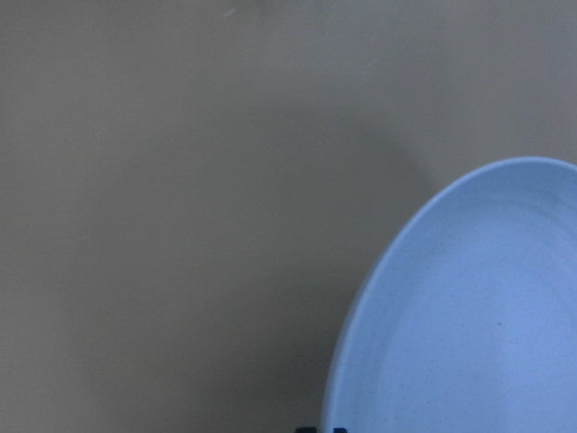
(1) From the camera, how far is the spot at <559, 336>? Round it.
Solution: 0.22m.
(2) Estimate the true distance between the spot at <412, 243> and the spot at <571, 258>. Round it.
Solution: 0.10m.
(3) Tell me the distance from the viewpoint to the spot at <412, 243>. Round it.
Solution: 0.19m.
